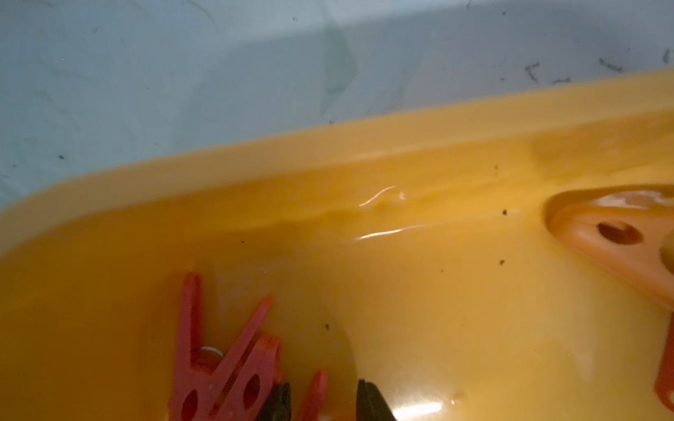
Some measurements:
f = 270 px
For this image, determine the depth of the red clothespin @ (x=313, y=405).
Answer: 9.6 centimeters
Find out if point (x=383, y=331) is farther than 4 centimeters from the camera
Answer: yes
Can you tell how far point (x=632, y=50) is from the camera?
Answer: 11.4 centimeters
